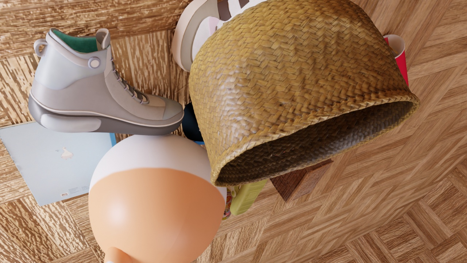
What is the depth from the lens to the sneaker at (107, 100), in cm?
53.8
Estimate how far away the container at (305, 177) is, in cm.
106.5
